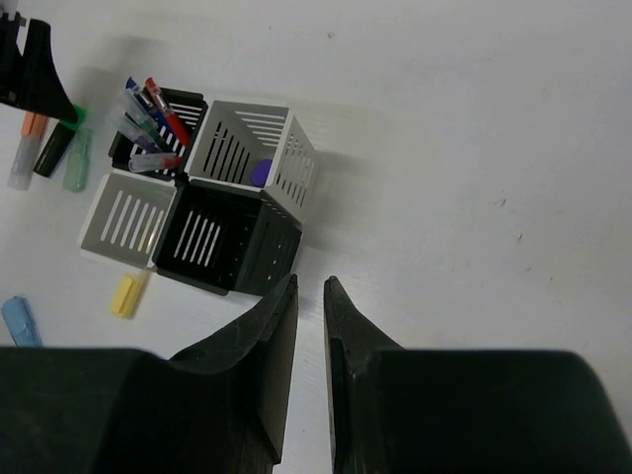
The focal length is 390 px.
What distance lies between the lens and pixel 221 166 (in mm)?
378

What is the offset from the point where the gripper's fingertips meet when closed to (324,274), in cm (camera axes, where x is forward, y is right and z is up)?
(24.2, 0.6, -2.1)

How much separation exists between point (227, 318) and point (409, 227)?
0.684 ft

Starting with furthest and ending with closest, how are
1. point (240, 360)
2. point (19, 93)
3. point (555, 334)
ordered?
point (19, 93)
point (555, 334)
point (240, 360)

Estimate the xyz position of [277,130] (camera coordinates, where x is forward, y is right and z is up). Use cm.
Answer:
(37.3, -4.5, 9.9)

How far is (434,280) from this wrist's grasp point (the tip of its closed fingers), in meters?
0.243

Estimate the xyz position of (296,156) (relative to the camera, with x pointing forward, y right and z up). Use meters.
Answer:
(0.357, -0.026, 0.071)

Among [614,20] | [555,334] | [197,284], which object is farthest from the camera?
[614,20]

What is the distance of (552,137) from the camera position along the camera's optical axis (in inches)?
14.56

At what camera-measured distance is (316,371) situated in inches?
14.56

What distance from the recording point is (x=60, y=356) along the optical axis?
0.034 meters

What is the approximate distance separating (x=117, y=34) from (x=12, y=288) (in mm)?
374

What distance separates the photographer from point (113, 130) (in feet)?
1.658

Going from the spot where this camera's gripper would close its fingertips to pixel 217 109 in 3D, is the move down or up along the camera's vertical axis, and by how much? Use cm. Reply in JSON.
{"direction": "up", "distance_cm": 13.3}

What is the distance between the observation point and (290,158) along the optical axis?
348 millimetres

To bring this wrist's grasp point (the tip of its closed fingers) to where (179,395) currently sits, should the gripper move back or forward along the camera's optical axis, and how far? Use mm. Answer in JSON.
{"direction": "back", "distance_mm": 107}

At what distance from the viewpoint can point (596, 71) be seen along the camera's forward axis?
0.375 metres

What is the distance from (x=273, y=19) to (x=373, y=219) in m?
0.297

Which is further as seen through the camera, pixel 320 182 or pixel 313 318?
pixel 320 182

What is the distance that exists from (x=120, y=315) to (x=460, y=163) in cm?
39.5

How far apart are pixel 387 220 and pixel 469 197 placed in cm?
8.2

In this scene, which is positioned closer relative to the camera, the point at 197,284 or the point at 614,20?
the point at 197,284

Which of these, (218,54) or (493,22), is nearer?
(493,22)

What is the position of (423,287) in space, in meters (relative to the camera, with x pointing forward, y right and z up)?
(0.365, 0.093, -0.051)

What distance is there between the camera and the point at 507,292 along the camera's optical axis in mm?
347

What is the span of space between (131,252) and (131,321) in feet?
0.285

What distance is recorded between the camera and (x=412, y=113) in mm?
411
